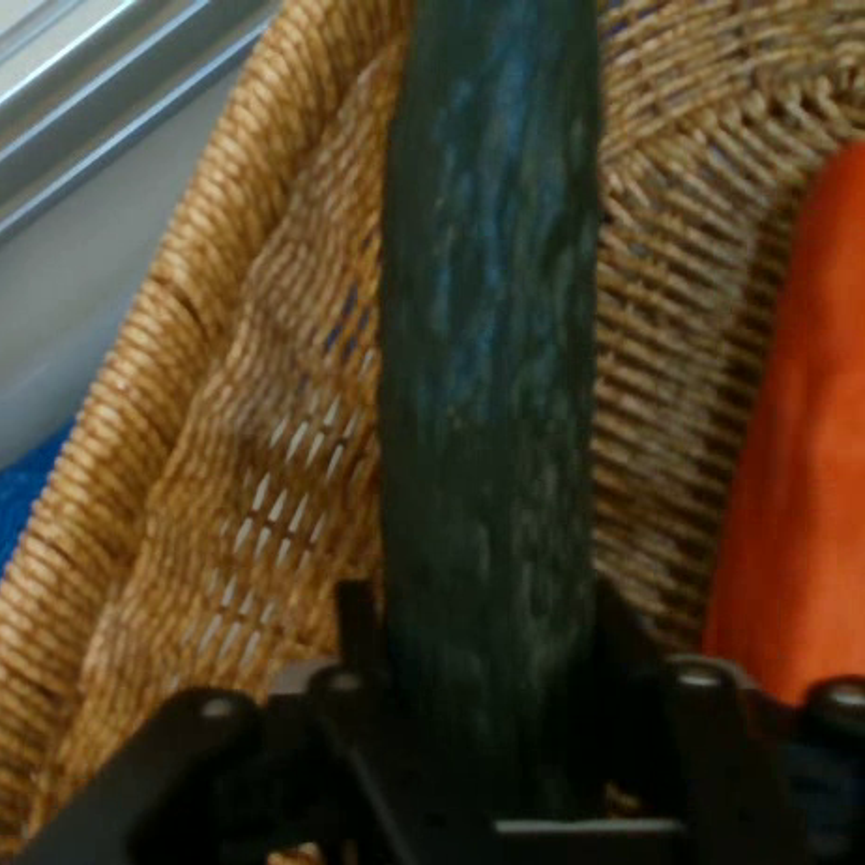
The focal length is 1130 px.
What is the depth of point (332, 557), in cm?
23.0
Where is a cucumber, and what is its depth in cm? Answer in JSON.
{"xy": [491, 336], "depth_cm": 14.0}
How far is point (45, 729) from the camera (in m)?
0.19
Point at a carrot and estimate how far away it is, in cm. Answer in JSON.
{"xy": [802, 469], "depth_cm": 21.3}
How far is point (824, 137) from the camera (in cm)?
24.0
